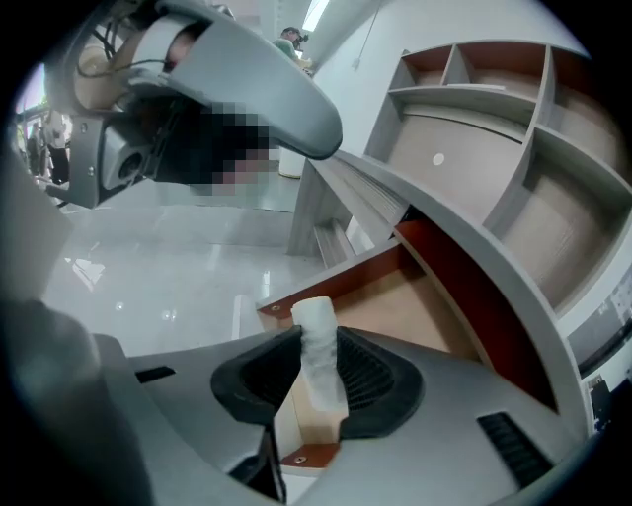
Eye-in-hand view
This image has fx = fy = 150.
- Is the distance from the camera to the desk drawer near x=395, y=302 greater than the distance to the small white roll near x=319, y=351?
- yes
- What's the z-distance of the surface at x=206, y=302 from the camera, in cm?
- approx. 59.9 centimetres
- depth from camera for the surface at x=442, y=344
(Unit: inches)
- approx. 4.4 inches
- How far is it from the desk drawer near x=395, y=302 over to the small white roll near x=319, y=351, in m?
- approx. 0.110 metres
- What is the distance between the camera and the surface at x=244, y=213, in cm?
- approx. 78.7 centimetres
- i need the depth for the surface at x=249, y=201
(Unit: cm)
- approx. 83.3 centimetres
